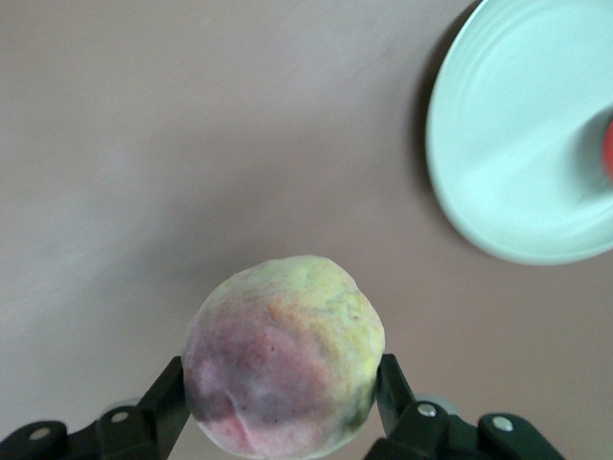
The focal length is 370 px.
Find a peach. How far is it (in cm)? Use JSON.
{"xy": [285, 340], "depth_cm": 12.0}
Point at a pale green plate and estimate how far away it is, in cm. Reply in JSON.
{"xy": [520, 114], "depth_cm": 28.5}
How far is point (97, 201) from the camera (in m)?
0.30
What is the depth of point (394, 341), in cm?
35.8
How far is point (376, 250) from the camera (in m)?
0.33
